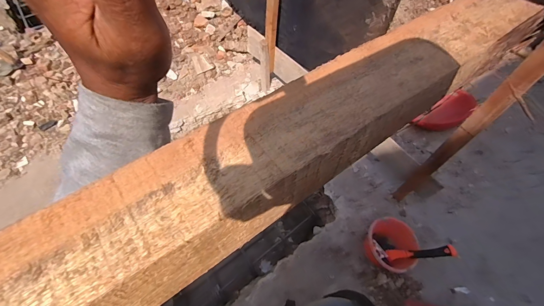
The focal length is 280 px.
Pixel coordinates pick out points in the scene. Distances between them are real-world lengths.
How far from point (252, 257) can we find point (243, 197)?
1712 mm

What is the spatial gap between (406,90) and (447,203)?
1580 mm

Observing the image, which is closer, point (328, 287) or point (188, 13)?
point (328, 287)

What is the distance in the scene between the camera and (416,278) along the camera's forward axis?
4.054 ft

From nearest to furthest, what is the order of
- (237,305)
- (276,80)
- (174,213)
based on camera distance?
(174,213)
(237,305)
(276,80)

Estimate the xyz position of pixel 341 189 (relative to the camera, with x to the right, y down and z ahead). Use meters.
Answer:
(0.368, 0.193, 1.486)

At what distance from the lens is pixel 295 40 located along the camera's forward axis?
151.1 centimetres

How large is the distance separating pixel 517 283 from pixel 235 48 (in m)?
2.001

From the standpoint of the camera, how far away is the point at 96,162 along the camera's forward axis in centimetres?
18.9

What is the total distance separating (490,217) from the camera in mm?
1409

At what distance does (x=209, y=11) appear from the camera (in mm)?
2071

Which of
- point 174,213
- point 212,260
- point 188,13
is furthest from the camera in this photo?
point 188,13

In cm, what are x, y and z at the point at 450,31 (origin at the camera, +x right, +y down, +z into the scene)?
(9.7, -6.6, 15.3)

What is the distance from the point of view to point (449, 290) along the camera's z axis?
120.3cm

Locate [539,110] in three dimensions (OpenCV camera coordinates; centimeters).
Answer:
(153.8, -24.4, 161.1)

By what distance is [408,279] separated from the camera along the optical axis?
123.8 cm

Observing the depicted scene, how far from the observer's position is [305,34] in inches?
57.03

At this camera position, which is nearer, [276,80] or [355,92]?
[355,92]

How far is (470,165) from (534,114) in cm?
51.6

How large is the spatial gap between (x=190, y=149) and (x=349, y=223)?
4.477 ft

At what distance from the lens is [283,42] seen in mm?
1566

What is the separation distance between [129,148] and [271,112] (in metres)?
0.118

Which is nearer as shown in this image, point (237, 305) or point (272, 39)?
point (237, 305)
